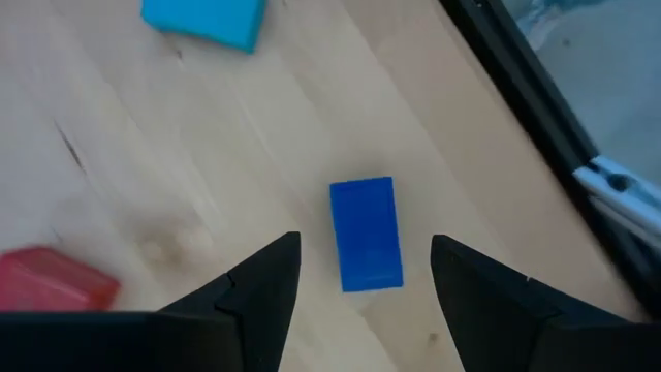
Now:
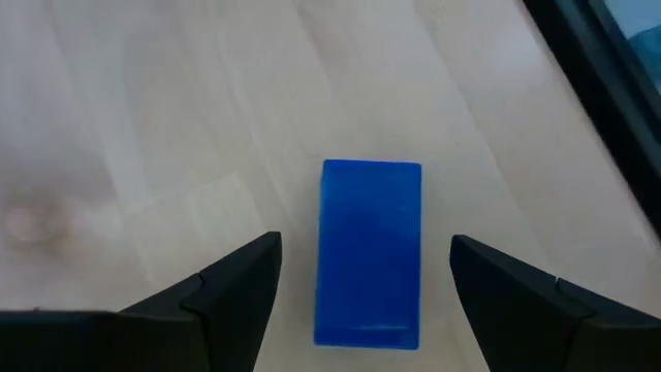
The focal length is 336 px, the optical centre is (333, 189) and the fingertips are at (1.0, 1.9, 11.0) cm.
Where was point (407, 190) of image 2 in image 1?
[384, 197]
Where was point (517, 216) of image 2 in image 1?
[463, 196]
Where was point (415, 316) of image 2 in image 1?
[399, 267]
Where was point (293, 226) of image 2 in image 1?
[317, 225]
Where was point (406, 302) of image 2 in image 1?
[391, 262]
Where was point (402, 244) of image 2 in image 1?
[386, 231]
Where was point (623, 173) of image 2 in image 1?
[539, 150]
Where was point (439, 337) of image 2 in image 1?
[416, 277]
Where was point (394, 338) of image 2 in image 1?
[386, 283]
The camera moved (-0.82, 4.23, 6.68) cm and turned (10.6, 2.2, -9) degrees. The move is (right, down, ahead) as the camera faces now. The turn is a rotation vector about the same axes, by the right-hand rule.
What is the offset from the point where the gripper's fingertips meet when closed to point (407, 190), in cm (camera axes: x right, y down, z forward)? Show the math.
Same point in image 1: (384, 197)
Lens distortion: small
Corrected for the turn = (384, 197) rotated by (-10.6, -2.2, 9) degrees = (365, 267)
Disparity in y = 267 - 190 = 77 px
Pixels from centre = 267 - 189 = 78 px
Depth = (focal length * move down - pixels from centre * move ahead) / disparity = (336 * 4.23 - 78 * 6.68) / 77 = (1421.28 - 521.04) / 77 = 900.24 / 77 = 11.7 cm
Right of the camera = (x - centre x) * depth / focal length = (407 - 333) * 11.7 / 336 = 2.6 cm
Down from the camera = (y - centre y) * depth / focal length = (190 - 189) * 11.7 / 336 = 0.0 cm
From the fingertips = (right, down, depth) - fingertips = (2.6, 0.0, 11.7) - (1.0, 1.9, 11.0) = (1.6, -1.9, 0.7) cm
Between the fingers? maybe
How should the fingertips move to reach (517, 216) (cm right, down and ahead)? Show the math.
Same point in image 1: (463, 196)
Lens distortion: small
Corrected for the turn = (463, 196) rotated by (-10.6, -2.2, 9) degrees = (444, 278)
Disparity in x = 444 - 517 = -73 px
Pixels from centre = 444 - 333 = 111 px
Depth = (focal length * move right - pixels from centre * move ahead) / disparity = (336 * (-0.82) - 111 * 6.68) / (-73) = (-275.52 - 741.48) / (-73) = -1017 / (-73) = 13.9 cm
Right of the camera = (x - centre x) * depth / focal length = (517 - 333) * 13.9 / 336 = 7.6 cm
Down from the camera = (y - centre y) * depth / focal length = (216 - 189) * 13.9 / 336 = 1.1 cm
From the fingertips = (right, down, depth) - fingertips = (7.6, 1.1, 13.9) - (1.0, 1.9, 11.0) = (6.6, -0.8, 2.9) cm
Between the fingers? no
